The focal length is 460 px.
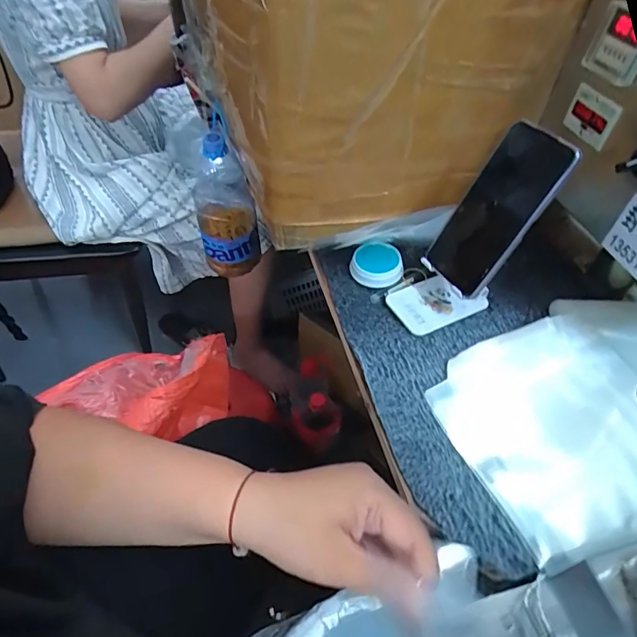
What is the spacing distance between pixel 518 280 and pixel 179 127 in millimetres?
956

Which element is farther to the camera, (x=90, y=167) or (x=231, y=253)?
(x=90, y=167)

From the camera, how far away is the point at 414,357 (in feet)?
1.569

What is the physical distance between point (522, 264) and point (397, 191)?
0.187 metres

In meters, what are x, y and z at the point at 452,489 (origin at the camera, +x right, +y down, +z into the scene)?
(0.114, 0.145, 0.386)

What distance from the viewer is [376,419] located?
0.429 metres

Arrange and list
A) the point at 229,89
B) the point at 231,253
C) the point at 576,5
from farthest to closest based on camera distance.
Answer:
the point at 231,253 → the point at 229,89 → the point at 576,5

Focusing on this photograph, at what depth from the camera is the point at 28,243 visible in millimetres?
991

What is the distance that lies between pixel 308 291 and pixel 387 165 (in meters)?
0.781

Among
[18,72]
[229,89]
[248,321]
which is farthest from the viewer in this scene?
[248,321]

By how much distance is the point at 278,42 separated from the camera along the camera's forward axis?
0.423 metres

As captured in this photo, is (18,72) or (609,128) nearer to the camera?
(609,128)

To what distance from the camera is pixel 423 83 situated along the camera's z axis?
439 millimetres

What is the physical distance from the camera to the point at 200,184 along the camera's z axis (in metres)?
1.011

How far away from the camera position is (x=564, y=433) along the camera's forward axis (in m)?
0.427

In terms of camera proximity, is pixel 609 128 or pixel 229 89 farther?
pixel 229 89

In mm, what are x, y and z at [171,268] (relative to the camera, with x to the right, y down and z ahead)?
(-352, -120, 1089)

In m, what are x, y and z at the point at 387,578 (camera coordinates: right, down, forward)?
(0.042, 0.158, 0.277)

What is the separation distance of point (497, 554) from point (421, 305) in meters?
0.255

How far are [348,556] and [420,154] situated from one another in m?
0.401

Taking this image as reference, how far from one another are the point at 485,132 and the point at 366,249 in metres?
0.178

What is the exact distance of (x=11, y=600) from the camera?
282 mm

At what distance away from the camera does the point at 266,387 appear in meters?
1.154
